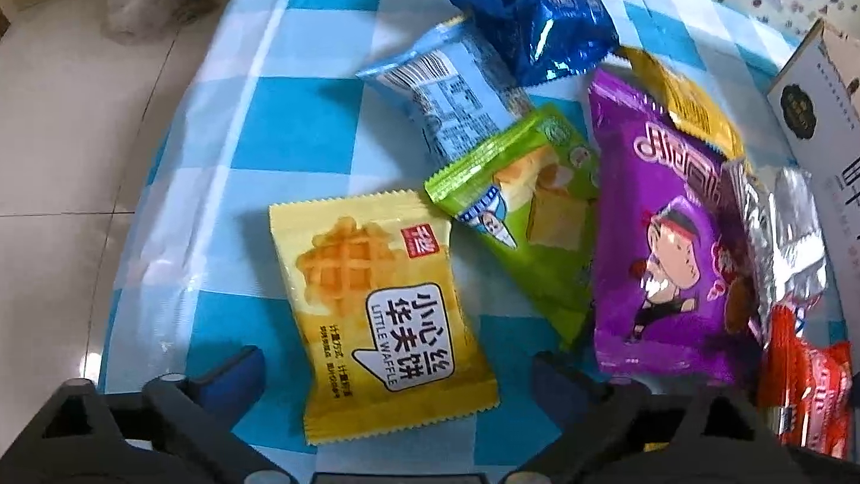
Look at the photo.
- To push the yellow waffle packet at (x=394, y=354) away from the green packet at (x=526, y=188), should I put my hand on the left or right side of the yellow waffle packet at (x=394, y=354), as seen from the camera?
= right
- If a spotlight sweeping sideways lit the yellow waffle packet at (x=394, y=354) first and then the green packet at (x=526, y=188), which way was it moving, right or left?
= right
